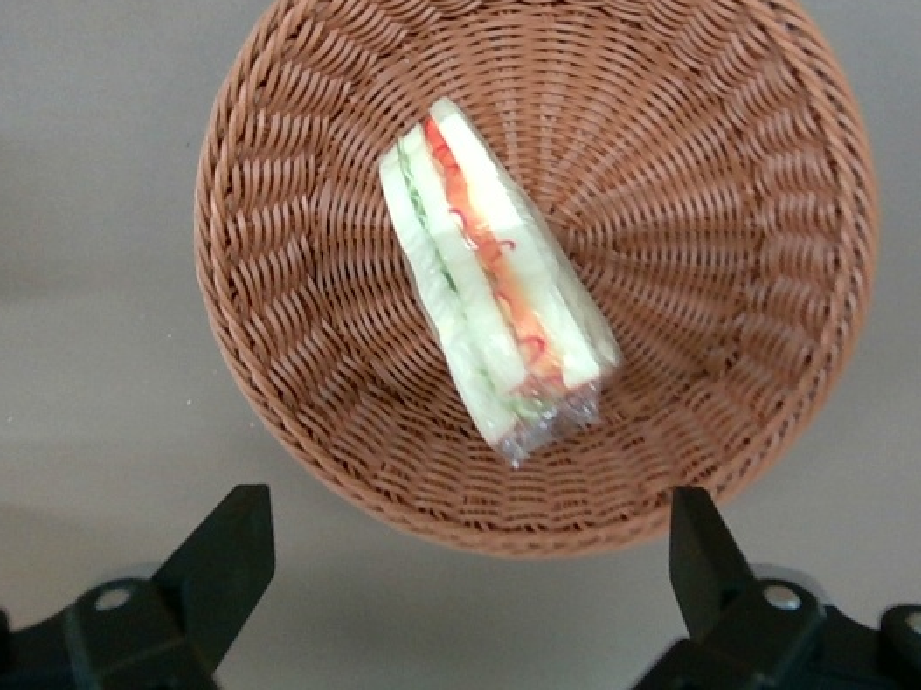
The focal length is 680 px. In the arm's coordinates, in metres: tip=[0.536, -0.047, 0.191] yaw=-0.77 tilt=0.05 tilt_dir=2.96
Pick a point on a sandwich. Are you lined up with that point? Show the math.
Sandwich: at (497, 287)
Spot straight below the gripper: (498, 394)
Offset right in the image ≈ -0.002 m
Offset up in the image ≈ 0.033 m
Image right, in the arm's axes = (cos(yaw), sin(yaw)) = (cos(-0.77), sin(-0.77)) = (0.718, -0.696)
Image up, in the arm's axes = (-sin(yaw), cos(yaw)) = (0.696, 0.718)
Move = offset right × image right + offset up × image up = -0.002 × (0.718, -0.696) + 0.033 × (0.696, 0.718) = (0.022, 0.025) m
Goal = tip + move = (0.536, -0.047) + (0.022, 0.025) = (0.558, -0.022) m
Distance to move = √(0.022² + 0.025²) = 0.033 m
Lined up (within 0.02 m)? 0.033 ≥ 0.02, so no
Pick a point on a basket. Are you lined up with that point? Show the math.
Basket: at (734, 112)
Spot straight below the gripper: (498, 394)
Offset right in the image ≈ 0.103 m
Offset up in the image ≈ 0.097 m
Image right, in the arm's axes = (cos(yaw), sin(yaw)) = (cos(-0.77), sin(-0.77)) = (0.718, -0.696)
Image up, in the arm's axes = (-sin(yaw), cos(yaw)) = (0.696, 0.718)
Move = offset right × image right + offset up × image up = 0.103 × (0.718, -0.696) + 0.097 × (0.696, 0.718) = (0.141, -0.002) m
Goal = tip + move = (0.536, -0.047) + (0.141, -0.002) = (0.677, -0.049) m
Distance to move = √(0.141² + (-0.002)²) = 0.141 m
Lined up (within 0.02 m)? 0.141 ≥ 0.02, so no
